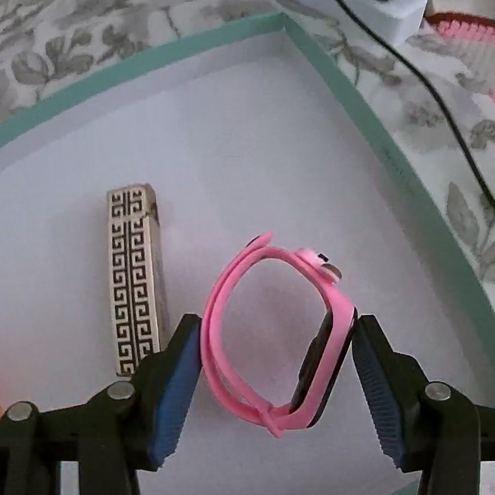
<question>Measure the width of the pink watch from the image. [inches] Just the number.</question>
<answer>1.9</answer>
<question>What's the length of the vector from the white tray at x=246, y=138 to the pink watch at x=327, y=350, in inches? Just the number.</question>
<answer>4.3</answer>
